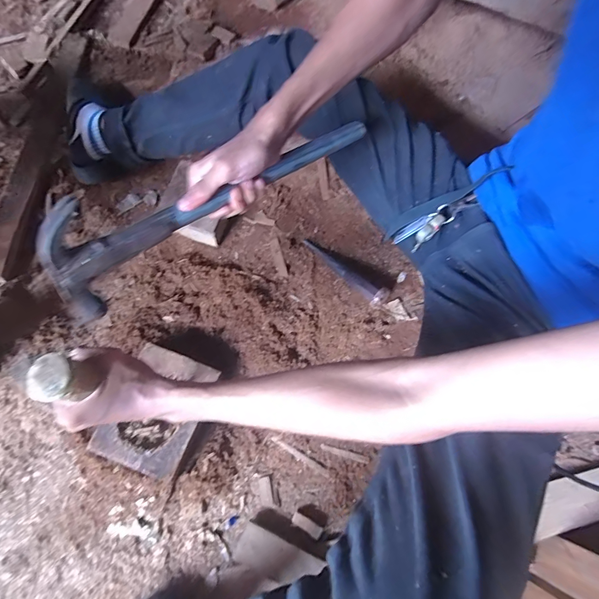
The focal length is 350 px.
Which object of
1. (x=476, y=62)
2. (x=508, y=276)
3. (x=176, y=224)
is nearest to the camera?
(x=176, y=224)

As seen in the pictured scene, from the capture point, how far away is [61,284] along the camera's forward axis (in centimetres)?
32.2

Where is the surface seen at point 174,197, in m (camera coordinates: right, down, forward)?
(-0.238, -0.193, 0.672)

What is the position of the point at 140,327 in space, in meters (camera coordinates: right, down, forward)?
(-0.287, 0.051, 0.641)

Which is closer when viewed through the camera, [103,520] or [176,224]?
[176,224]

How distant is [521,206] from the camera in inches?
15.06

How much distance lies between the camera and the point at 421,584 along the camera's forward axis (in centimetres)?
23.1

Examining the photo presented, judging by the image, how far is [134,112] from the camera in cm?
65.8

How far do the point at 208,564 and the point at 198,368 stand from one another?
289mm

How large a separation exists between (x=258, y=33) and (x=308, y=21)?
5.10 inches

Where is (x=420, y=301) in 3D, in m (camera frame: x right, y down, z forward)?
(0.229, 0.004, 0.670)

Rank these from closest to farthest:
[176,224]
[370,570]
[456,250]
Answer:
[370,570], [176,224], [456,250]

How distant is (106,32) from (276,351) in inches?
37.20

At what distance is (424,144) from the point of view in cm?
51.9

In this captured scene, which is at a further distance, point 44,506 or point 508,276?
point 44,506

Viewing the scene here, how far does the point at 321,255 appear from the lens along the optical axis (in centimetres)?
70.0

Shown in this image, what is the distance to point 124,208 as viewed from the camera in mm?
733

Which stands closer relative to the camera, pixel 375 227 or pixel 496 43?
pixel 375 227

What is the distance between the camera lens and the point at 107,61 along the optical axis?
87.7cm

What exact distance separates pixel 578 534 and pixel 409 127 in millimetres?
658

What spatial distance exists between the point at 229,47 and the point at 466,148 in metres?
0.637

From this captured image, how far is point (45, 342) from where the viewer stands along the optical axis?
1.997 feet

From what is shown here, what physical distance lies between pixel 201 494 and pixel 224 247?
1.466 ft
